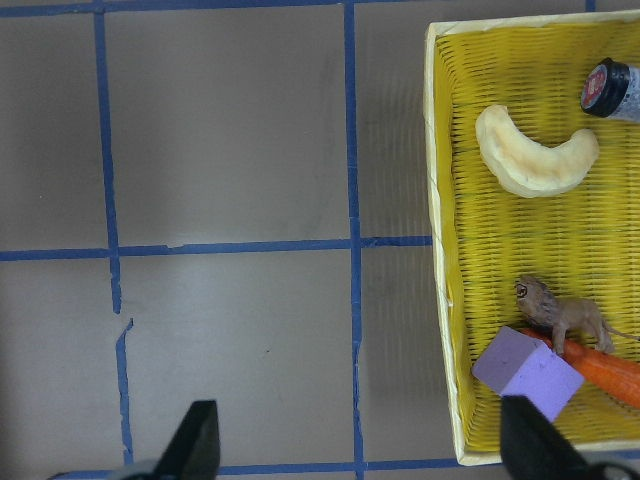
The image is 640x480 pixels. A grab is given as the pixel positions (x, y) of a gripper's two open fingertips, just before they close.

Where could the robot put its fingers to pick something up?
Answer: [[514, 207], [536, 132]]

